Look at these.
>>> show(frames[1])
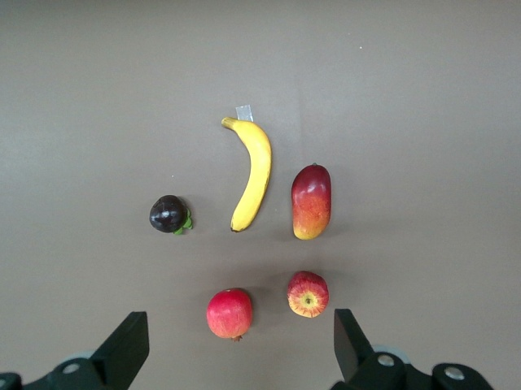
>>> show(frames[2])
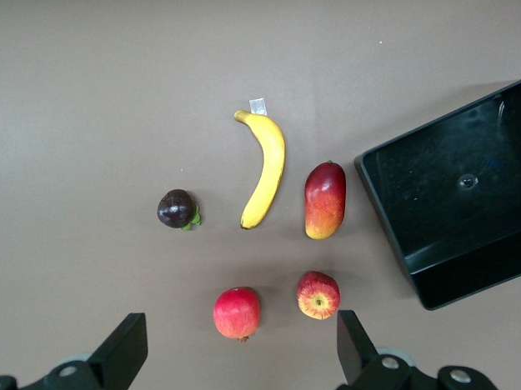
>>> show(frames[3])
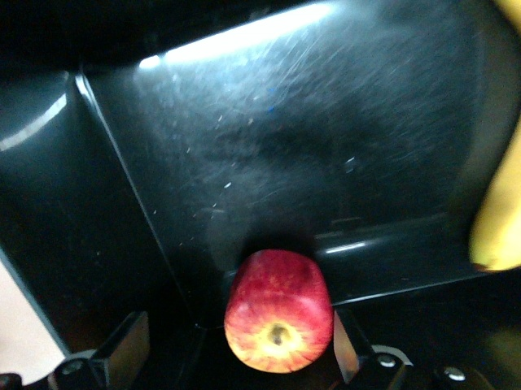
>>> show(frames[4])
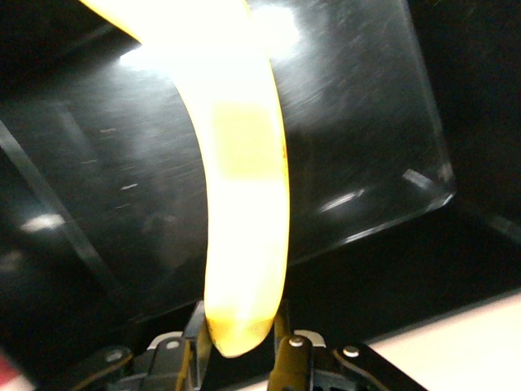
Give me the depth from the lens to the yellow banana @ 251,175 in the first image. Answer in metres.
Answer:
about 0.508 m
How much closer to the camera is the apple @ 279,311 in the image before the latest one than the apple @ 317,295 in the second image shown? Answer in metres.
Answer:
0.316 m
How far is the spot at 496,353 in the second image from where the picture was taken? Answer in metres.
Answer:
about 0.538 m
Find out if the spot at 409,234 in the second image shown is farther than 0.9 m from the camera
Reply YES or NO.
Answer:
NO
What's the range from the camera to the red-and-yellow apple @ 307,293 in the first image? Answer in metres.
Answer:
about 0.497 m
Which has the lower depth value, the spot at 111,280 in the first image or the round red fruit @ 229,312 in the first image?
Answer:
the round red fruit @ 229,312 in the first image
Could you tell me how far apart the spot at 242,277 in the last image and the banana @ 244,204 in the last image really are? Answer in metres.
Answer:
about 0.033 m
